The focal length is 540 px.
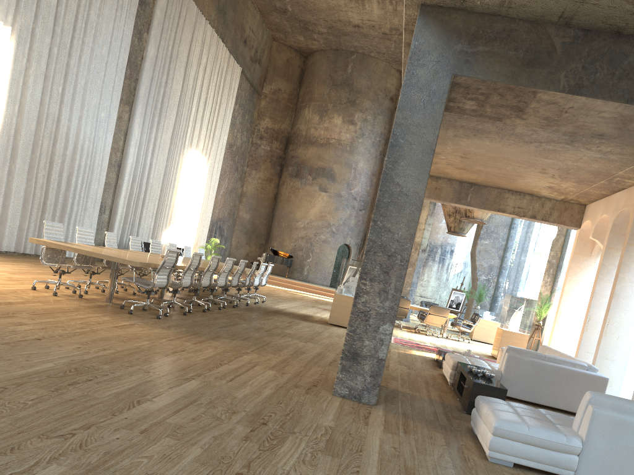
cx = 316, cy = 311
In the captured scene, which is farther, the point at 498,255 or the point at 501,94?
the point at 498,255

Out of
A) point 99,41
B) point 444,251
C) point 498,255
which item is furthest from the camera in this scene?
point 444,251

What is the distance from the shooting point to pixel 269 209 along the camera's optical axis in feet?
93.1

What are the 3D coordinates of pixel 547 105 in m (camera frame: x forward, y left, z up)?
(5.38, -2.27, 2.03)

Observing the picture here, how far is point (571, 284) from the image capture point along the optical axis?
1239 cm

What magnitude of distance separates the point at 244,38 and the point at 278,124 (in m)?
5.15

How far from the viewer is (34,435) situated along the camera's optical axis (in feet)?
9.67

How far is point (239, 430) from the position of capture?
3771 millimetres

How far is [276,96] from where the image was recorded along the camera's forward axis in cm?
2721

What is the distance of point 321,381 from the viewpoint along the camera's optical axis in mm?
5957

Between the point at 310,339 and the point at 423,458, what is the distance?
17.2ft

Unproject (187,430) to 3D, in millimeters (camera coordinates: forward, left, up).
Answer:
(3535, 843, -779)

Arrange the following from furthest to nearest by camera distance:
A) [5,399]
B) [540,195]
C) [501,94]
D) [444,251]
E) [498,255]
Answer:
[444,251]
[498,255]
[540,195]
[501,94]
[5,399]

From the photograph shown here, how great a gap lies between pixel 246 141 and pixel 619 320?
20.5 meters

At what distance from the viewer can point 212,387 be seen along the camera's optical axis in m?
4.73

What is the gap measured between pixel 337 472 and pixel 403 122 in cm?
343

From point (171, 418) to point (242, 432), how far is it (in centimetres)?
49

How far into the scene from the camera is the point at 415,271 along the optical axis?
18.8 meters

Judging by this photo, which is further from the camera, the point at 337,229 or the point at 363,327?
the point at 337,229

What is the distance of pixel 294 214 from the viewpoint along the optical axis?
1060 inches

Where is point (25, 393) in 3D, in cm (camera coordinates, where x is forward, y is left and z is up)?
(357, 191, -54)

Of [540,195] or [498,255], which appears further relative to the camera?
[498,255]

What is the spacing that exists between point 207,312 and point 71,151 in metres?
6.67
